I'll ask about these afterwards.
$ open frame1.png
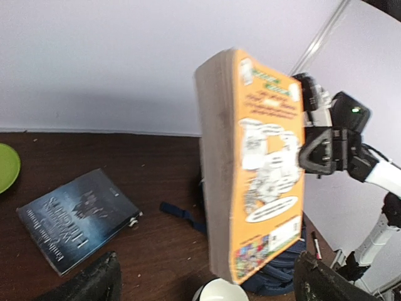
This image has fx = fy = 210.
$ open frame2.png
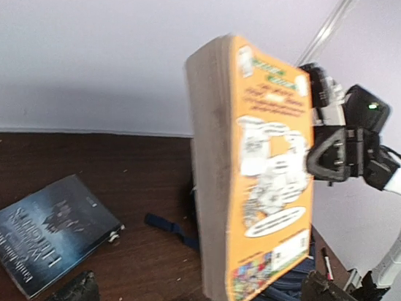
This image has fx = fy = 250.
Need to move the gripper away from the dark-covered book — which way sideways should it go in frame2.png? Right
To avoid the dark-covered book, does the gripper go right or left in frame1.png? Right
